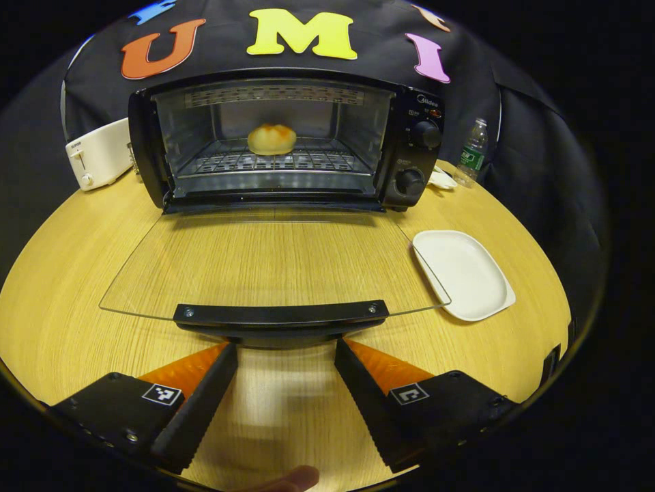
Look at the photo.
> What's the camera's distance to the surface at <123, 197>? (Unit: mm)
approx. 251 mm
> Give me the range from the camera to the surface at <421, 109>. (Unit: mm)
approx. 169 mm
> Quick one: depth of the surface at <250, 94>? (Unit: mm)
approx. 208 mm
